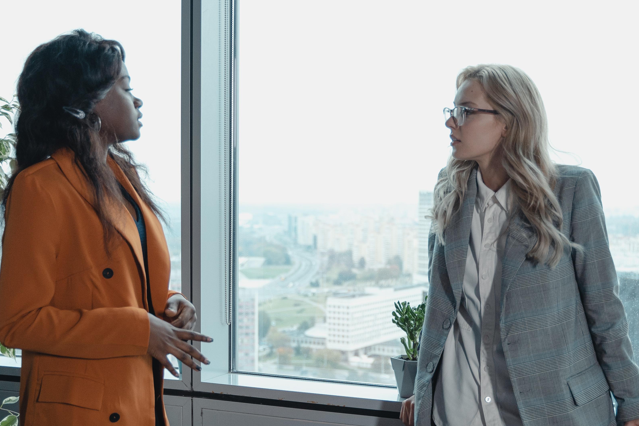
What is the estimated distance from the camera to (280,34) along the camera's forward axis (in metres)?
2.68

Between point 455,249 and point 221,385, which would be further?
point 221,385

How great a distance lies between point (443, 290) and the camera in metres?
1.88

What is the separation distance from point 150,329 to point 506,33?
1397 millimetres

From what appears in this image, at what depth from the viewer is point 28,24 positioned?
9.82ft

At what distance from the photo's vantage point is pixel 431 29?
2.46m

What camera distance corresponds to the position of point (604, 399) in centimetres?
177

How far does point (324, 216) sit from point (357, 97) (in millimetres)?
411

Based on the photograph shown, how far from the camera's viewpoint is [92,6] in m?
2.89

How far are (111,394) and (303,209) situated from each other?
3.47ft

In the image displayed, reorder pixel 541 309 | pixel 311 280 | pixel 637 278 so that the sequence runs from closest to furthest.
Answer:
pixel 541 309 → pixel 637 278 → pixel 311 280

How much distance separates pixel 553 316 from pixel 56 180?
3.88 ft

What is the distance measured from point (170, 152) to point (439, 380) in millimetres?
1344

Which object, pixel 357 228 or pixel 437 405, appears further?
pixel 357 228

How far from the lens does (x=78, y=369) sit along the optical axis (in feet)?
5.85

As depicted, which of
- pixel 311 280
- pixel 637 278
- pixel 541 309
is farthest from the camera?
pixel 311 280

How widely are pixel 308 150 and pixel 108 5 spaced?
93 cm

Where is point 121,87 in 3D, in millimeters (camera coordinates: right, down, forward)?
(-489, -309, 1943)

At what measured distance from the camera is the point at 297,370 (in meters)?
2.65

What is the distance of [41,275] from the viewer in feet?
5.73

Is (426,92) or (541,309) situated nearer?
(541,309)

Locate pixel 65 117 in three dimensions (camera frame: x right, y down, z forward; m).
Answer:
(-0.60, -0.23, 1.88)

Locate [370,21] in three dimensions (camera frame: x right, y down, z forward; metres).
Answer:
(0.17, -0.63, 2.56)
